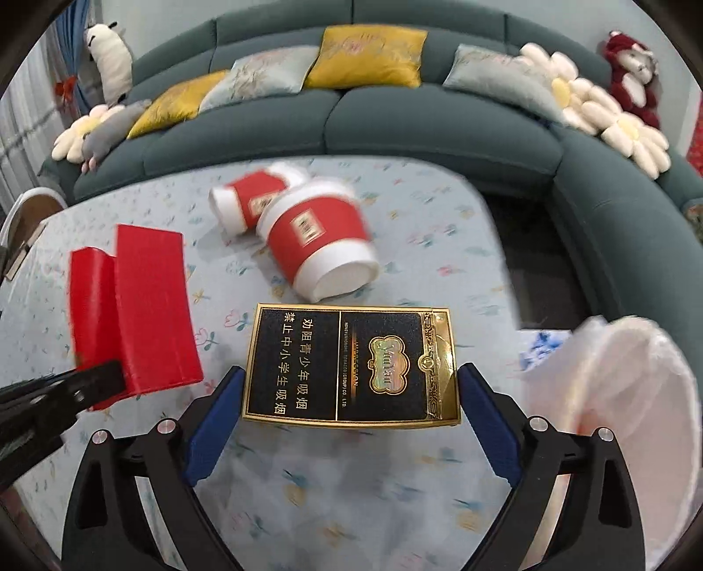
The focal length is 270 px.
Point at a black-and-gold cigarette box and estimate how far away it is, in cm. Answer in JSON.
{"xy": [323, 365], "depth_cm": 11.0}
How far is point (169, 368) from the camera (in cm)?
10.9
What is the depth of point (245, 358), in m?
0.168
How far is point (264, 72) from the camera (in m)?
0.683
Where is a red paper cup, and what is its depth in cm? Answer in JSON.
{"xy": [313, 229], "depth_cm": 17.8}
